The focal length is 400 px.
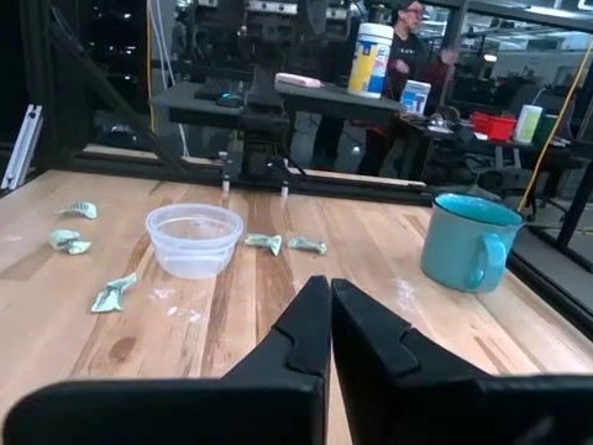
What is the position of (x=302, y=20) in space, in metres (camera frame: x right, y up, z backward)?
(0.006, 0.231, -0.457)

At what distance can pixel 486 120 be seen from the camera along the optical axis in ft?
8.279

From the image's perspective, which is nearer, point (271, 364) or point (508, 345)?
point (271, 364)

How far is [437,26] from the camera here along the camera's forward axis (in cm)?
333.5

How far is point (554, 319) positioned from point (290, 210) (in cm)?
39.4

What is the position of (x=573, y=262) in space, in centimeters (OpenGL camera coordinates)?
(193.7, -28.0, -279.4)

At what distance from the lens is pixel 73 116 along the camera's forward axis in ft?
2.342

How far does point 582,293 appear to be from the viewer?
238.0 cm

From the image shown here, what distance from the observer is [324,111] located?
124.9 cm

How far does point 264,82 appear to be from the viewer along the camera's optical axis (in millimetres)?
663

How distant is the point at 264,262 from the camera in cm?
49.6

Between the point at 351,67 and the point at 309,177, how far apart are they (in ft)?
2.279

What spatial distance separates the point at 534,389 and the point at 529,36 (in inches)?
170.72

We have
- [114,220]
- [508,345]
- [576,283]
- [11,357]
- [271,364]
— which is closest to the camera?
[271,364]

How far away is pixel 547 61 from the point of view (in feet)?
11.542

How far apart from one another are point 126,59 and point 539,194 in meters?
3.658

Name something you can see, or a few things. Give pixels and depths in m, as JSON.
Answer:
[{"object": "container", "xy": [371, 58], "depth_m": 1.286}]

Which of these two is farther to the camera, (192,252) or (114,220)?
(114,220)
